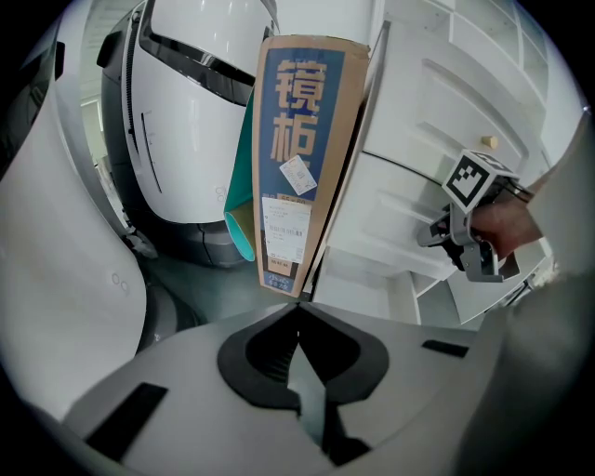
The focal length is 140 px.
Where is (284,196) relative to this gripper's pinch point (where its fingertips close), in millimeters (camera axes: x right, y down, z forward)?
(-34, -128, 146)

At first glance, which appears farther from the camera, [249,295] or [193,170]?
[249,295]

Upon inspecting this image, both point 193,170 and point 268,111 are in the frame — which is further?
point 193,170

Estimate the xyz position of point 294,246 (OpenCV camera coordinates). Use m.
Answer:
(-0.009, 0.025, 0.340)

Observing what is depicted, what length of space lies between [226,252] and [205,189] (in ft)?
0.738

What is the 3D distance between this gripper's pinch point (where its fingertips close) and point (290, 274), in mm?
325

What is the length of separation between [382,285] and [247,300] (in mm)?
517

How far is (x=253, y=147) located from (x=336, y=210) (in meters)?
0.191

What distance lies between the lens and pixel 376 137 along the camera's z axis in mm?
160

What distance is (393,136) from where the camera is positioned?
151mm

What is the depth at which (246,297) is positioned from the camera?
0.500m

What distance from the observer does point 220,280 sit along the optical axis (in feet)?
1.721

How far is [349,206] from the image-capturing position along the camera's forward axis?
25.9 centimetres

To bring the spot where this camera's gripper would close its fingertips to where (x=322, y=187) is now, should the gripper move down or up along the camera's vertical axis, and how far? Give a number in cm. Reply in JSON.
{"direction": "up", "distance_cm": 13.7}

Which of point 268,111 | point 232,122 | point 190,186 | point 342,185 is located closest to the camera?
point 268,111

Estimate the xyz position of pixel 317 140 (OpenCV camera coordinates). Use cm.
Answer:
(2.9, -14.0, 18.2)

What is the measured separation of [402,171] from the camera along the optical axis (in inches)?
7.36

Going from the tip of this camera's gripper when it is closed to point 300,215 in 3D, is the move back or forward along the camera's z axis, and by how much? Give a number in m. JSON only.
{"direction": "forward", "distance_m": 0.166}

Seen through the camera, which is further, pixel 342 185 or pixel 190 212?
pixel 190 212

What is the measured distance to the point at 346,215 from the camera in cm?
27.2

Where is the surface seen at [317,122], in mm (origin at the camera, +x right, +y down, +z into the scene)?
(27, -160, 165)

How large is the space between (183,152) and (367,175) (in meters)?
0.413

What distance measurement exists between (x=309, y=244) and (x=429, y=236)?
0.811 feet

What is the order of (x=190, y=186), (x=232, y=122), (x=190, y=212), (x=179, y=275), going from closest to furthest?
(x=232, y=122), (x=190, y=186), (x=190, y=212), (x=179, y=275)

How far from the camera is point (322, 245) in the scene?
0.340 metres

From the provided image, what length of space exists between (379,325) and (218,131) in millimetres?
439

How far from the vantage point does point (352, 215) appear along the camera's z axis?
0.268 metres
